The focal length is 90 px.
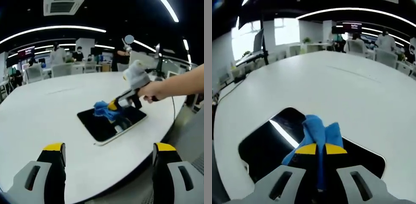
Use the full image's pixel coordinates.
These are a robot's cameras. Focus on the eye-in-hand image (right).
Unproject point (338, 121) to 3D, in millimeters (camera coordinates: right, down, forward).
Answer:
(48, 37, 169)

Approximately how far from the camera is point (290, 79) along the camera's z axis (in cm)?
32.7

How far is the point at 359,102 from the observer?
20.8cm

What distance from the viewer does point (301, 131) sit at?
5.83 inches

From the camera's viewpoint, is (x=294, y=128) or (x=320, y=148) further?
(x=294, y=128)

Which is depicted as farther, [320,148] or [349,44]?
[349,44]

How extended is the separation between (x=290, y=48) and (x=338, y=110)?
4.51m

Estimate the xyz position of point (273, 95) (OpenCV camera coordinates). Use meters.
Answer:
(-0.120, -0.020, 0.251)

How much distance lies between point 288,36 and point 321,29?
2.55 meters

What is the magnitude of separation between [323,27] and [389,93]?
679.6 centimetres

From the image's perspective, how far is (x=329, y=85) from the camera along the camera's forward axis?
0.915ft

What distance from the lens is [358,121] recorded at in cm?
16.5

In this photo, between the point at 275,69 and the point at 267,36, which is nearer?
the point at 275,69

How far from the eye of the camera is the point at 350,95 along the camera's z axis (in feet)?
0.76

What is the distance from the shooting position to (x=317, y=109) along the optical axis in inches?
7.72

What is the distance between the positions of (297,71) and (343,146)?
1.224ft

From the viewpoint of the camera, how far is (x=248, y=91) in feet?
0.96
